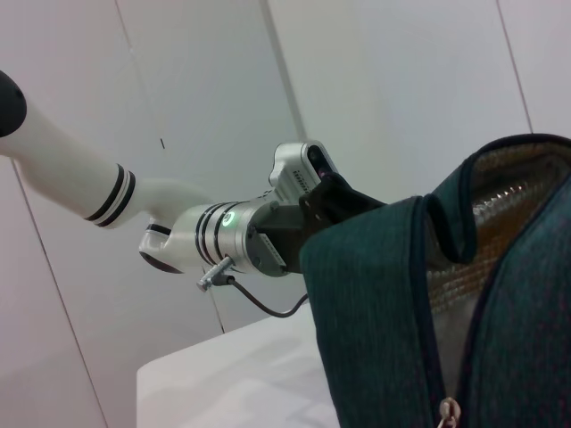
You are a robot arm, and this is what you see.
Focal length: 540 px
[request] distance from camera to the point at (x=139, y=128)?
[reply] The depth is 4.8 feet.
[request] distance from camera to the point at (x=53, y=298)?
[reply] The depth is 4.8 feet.
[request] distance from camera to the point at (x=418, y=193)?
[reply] The depth is 3.4 feet.
